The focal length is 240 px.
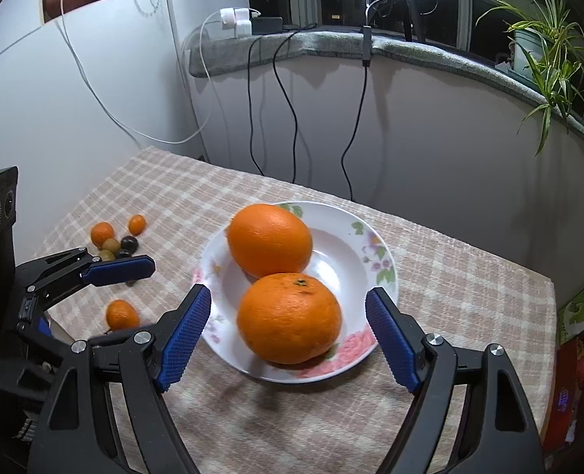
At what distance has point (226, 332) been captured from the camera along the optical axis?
7.07 inches

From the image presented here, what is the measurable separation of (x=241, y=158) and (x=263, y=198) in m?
0.34

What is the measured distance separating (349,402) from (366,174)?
0.41 m

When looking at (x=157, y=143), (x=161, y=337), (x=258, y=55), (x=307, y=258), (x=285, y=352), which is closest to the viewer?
(x=161, y=337)

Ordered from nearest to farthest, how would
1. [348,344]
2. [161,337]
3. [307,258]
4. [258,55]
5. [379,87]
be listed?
1. [161,337]
2. [348,344]
3. [307,258]
4. [379,87]
5. [258,55]

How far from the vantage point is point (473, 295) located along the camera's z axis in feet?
0.66

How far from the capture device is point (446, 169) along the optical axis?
356mm

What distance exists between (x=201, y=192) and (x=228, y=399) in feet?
0.91

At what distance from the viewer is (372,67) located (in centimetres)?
29.7

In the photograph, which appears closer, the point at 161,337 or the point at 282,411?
the point at 161,337

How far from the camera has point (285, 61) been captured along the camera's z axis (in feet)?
1.17

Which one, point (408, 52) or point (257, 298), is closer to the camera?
point (257, 298)

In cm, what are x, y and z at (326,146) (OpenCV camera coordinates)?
(7.0, -18.2, 46.0)

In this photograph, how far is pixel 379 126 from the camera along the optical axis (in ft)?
1.22

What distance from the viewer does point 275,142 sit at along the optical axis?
514 mm

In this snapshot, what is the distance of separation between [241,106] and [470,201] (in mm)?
521

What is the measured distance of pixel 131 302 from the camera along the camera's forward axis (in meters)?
0.22

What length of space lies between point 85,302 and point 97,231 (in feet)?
0.34

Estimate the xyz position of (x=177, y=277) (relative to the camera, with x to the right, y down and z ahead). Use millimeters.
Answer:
(-125, 46, 243)

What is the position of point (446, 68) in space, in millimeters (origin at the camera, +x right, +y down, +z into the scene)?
(229, -241, 232)

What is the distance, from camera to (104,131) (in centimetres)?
35.9

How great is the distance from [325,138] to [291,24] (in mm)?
859

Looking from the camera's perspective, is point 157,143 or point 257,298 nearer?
point 257,298
